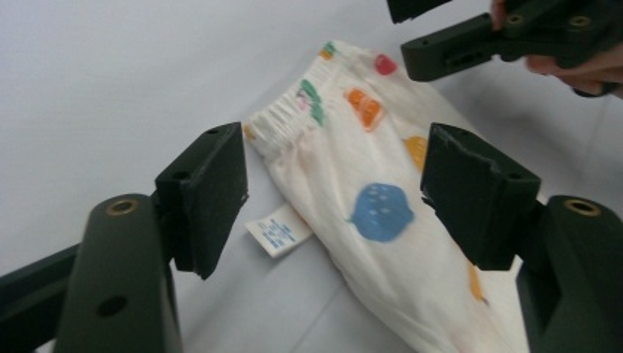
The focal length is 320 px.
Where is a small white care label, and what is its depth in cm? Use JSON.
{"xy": [276, 234], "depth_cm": 15.3}
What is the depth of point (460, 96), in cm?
23.7
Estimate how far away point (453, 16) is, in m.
0.283
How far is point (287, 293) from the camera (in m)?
0.144
